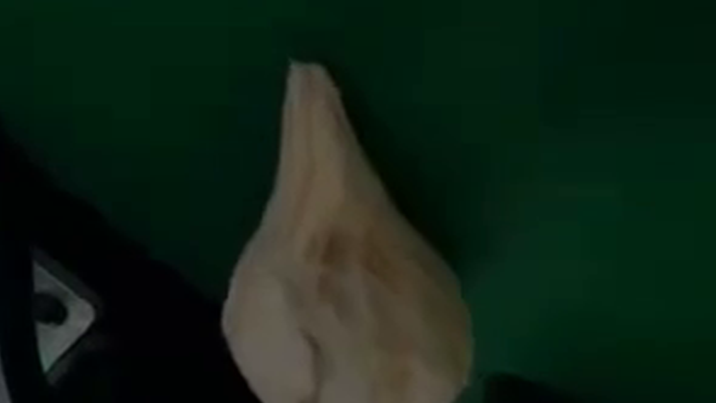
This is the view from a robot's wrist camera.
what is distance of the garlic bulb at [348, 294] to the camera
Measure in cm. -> Around 14.2 cm.
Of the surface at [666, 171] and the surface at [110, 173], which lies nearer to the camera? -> The surface at [666, 171].
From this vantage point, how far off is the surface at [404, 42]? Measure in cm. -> Around 14.9 cm.
